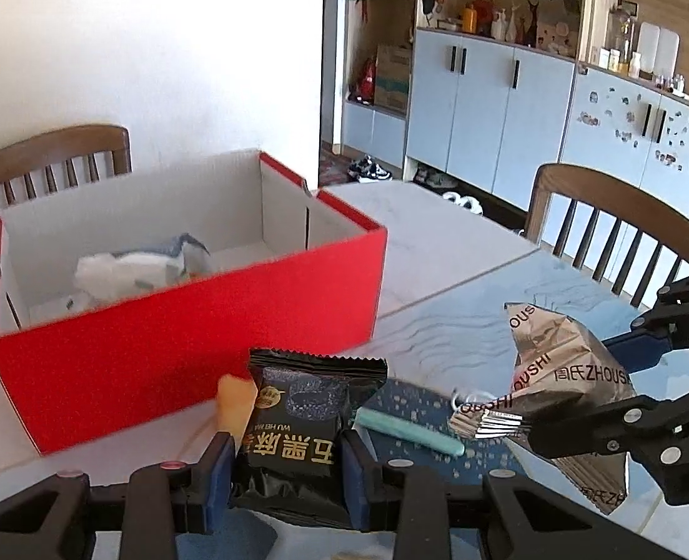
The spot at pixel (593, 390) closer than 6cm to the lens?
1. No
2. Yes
1
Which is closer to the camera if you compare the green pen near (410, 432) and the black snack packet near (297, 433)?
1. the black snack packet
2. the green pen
1
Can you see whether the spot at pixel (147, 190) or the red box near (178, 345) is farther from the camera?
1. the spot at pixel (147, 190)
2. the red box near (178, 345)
1
